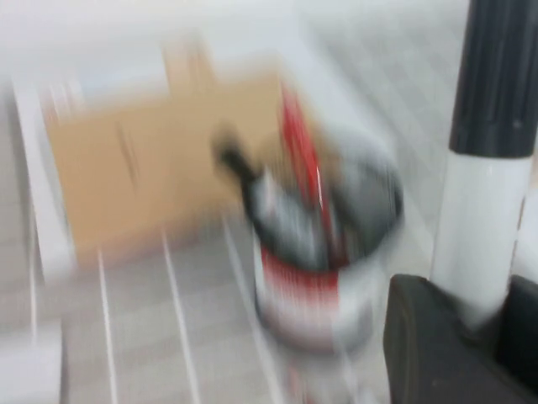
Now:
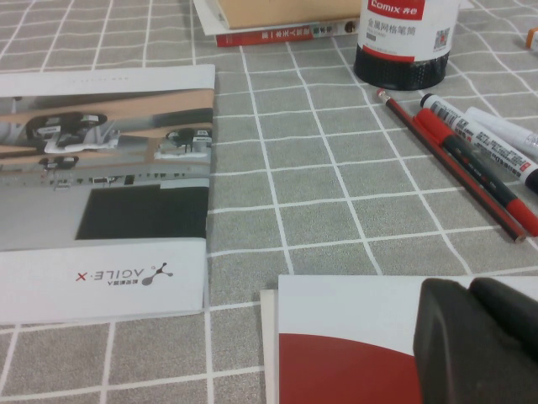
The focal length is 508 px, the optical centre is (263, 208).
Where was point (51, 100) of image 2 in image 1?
out of view
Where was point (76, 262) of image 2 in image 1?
out of view
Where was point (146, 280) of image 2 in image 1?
out of view
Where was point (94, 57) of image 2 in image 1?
out of view
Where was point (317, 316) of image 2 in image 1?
out of view
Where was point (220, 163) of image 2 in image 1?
out of view
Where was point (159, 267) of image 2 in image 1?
out of view
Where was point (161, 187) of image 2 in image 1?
out of view
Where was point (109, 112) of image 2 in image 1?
out of view
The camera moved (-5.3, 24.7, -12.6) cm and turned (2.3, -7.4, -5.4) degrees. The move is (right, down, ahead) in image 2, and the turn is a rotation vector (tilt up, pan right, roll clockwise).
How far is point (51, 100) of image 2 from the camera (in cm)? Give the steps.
Match in image 1: out of view, so can't triangulate
Estimated depth: about 43.8 cm
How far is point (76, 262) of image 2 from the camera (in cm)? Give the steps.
Match in image 1: out of view, so can't triangulate
Estimated depth: about 29.6 cm
